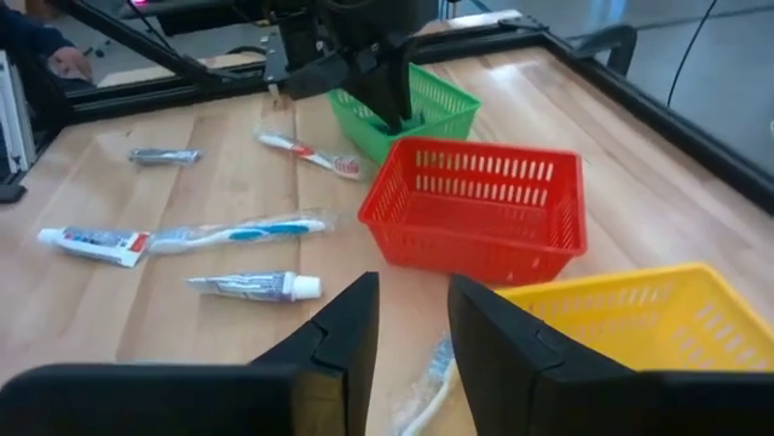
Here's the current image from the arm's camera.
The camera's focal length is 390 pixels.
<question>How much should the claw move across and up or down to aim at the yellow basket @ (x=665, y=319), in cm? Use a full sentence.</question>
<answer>To center the yellow basket on the tool axis, the gripper moves 16 centimetres right and 9 centimetres down.</answer>
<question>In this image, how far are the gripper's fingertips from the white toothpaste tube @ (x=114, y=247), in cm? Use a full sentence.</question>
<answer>From the end effector fingertips to the white toothpaste tube @ (x=114, y=247) it is 35 centimetres.</answer>
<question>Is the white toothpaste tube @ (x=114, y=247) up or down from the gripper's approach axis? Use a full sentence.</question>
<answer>To aim directly at the white toothpaste tube @ (x=114, y=247), the end effector must shift, in its own frame, down.</answer>
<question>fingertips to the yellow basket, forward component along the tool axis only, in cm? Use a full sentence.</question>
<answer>The forward distance from the fingertips along the tool axis to the yellow basket is 11 centimetres.</answer>
